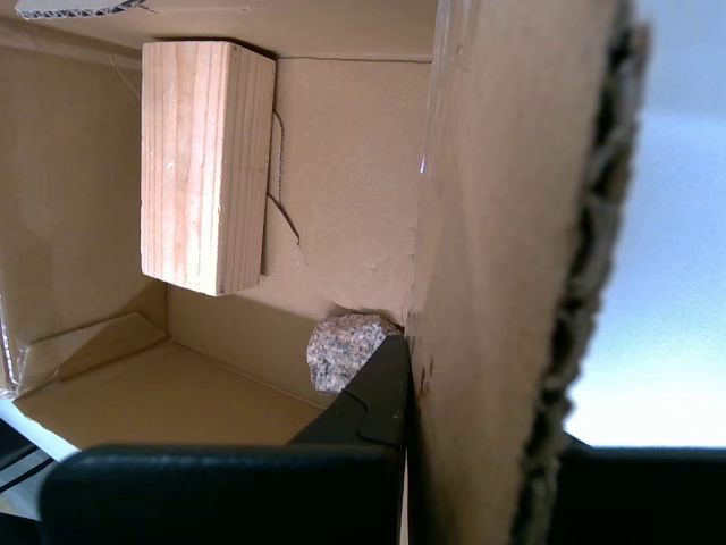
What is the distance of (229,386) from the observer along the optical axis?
0.278m

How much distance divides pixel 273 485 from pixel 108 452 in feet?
0.044

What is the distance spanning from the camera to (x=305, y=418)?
10.22 inches

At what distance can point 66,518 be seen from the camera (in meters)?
0.036

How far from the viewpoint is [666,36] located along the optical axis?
16.0 centimetres

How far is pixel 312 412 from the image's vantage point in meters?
0.265

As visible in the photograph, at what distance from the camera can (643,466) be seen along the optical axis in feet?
0.116

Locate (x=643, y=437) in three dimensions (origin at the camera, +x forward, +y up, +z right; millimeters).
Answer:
(193, -71, 119)

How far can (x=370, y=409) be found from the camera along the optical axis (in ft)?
0.223

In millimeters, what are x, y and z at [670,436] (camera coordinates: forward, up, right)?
(188, -69, 127)

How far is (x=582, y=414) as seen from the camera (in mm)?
204

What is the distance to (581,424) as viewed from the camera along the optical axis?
205 millimetres

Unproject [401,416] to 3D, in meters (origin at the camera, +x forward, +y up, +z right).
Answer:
(0.066, -0.021, 0.004)
